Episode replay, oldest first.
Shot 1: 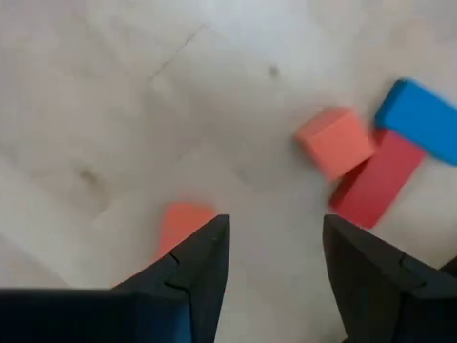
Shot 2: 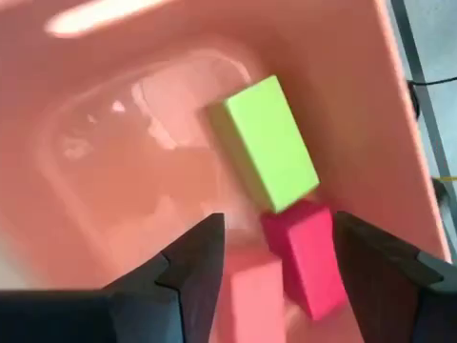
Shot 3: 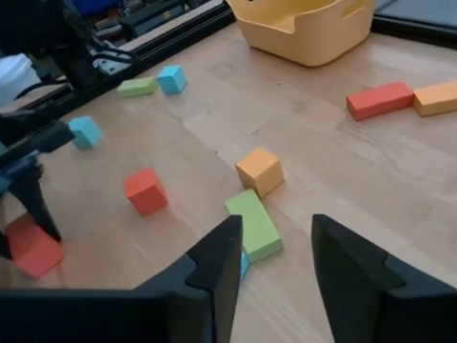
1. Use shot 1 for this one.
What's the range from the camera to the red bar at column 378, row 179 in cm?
18.4 centimeters.
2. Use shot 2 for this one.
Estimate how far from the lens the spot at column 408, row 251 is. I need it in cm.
7.3 centimeters.
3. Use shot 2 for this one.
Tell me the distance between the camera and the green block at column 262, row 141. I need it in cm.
14.4 centimeters.
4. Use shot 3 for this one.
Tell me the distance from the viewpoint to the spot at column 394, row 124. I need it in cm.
30.1 centimeters.
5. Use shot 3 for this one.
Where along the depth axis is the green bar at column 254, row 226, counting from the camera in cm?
25.0 centimeters.
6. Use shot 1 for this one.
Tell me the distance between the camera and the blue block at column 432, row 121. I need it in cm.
17.3 centimeters.
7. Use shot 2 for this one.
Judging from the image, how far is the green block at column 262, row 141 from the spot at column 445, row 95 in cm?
165.3 centimeters.
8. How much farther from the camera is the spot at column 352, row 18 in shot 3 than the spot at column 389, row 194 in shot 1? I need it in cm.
19.0 centimeters.
